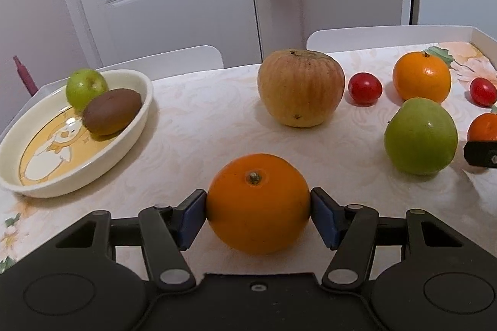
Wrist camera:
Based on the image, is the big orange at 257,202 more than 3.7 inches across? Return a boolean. False
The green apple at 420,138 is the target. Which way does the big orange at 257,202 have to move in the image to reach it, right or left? Right.
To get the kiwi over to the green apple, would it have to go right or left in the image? Right.
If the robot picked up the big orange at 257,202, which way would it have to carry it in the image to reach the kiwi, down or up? Up.
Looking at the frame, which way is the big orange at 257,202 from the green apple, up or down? Down.
